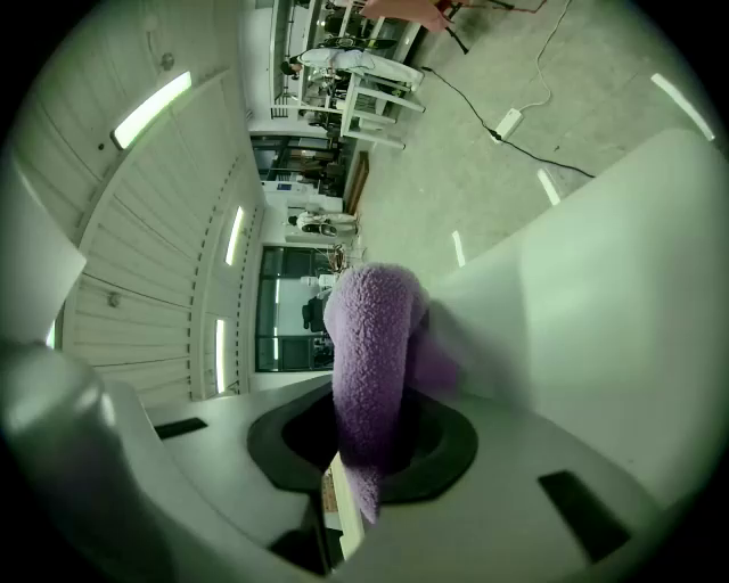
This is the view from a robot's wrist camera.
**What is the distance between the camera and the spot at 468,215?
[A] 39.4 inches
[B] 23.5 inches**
A

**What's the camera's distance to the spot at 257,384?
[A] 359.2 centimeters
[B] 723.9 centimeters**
A

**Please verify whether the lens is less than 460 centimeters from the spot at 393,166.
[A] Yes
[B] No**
A

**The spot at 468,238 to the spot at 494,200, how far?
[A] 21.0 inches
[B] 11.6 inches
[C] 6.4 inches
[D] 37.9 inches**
B

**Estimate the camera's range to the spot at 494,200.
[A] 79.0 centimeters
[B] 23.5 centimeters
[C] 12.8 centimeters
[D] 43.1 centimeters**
A

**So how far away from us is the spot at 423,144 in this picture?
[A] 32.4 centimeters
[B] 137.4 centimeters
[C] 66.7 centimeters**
B

